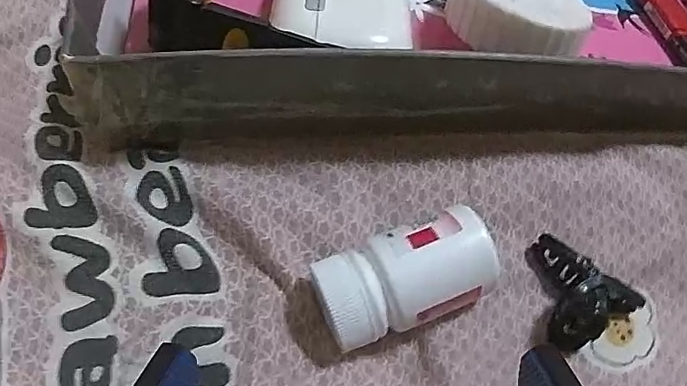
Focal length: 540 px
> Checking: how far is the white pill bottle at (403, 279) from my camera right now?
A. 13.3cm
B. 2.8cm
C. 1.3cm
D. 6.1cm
A
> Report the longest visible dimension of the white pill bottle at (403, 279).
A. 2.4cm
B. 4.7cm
B
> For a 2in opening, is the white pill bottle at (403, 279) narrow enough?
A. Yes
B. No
A
